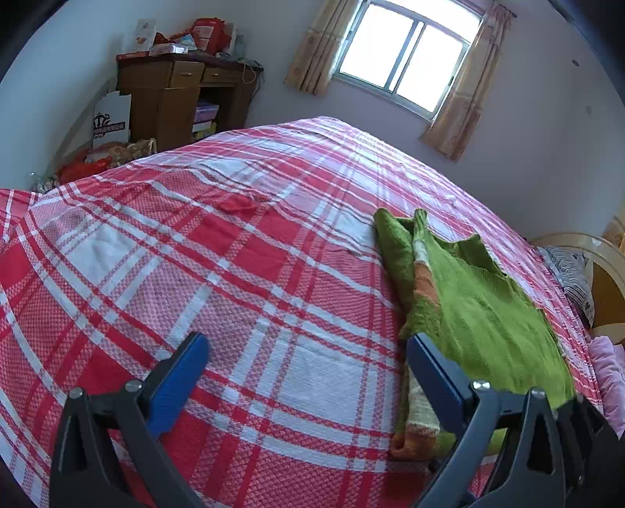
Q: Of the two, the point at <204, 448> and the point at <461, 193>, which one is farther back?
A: point at <461, 193>
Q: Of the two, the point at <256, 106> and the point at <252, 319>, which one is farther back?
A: point at <256, 106>
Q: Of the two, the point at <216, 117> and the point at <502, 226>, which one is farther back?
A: point at <216, 117>
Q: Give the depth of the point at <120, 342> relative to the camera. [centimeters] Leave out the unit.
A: 8.8
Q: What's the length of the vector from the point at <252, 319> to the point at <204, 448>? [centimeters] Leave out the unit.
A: 7.5
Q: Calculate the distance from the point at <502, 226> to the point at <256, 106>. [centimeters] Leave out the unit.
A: 216.6
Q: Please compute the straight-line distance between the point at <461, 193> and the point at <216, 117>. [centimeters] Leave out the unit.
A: 185.1
